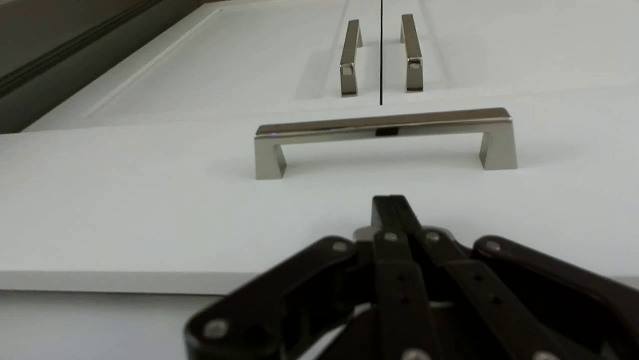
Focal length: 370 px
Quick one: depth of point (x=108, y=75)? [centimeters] 53.0 cm
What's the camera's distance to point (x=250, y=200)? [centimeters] 23.4 cm
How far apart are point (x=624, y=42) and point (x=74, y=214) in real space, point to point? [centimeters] 56.4 cm
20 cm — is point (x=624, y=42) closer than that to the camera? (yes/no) no
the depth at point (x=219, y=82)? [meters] 0.482 m
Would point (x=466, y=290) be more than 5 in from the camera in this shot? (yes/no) no
